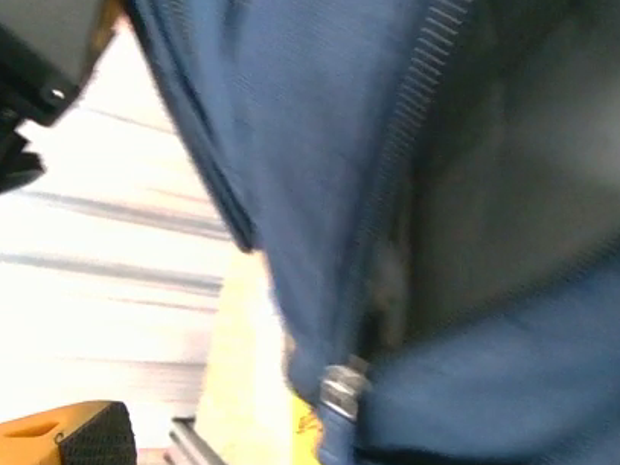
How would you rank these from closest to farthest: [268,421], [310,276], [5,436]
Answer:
[5,436], [310,276], [268,421]

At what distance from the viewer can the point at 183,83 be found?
0.533 feet

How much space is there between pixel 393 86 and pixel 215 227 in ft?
2.30

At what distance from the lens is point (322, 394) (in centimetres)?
16.8

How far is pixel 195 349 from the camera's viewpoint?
0.81 metres

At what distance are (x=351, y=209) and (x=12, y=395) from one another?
0.69 metres

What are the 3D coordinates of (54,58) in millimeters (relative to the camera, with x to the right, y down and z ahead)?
(-68, -47, 166)

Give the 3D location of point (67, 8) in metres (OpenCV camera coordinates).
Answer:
(-0.061, -0.057, 0.157)

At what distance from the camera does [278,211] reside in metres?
0.15

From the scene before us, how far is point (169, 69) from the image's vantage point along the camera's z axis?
162mm

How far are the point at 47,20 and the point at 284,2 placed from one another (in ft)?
0.24

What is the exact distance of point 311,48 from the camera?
4.77 inches

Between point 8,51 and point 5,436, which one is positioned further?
point 8,51

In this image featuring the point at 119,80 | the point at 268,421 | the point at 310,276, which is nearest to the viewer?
the point at 310,276

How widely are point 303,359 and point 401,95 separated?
0.09 metres

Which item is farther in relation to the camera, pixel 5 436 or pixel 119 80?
pixel 119 80

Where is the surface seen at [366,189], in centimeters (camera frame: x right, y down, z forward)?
(1.2, -0.9, 12.9)

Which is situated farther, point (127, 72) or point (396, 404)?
point (127, 72)

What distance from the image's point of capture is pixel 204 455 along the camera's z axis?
69.7 cm

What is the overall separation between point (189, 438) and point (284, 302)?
0.63 metres

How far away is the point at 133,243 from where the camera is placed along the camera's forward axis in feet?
2.47

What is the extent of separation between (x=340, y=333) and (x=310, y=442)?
0.38 meters

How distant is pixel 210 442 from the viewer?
0.69 meters
